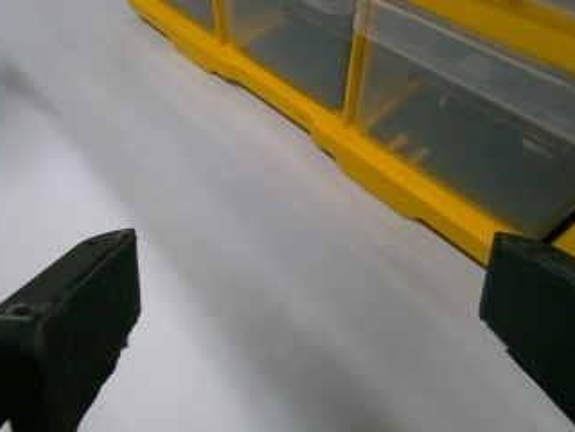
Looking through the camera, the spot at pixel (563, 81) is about 128 millimetres away.
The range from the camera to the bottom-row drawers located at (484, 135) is 171 millimetres.
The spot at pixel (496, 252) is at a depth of 89 millimetres.
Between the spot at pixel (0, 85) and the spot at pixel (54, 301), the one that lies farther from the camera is the spot at pixel (0, 85).
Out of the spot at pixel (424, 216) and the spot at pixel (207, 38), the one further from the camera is the spot at pixel (207, 38).
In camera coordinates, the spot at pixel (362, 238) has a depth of 218 millimetres.
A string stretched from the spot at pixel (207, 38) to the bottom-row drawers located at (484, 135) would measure 205 millimetres.
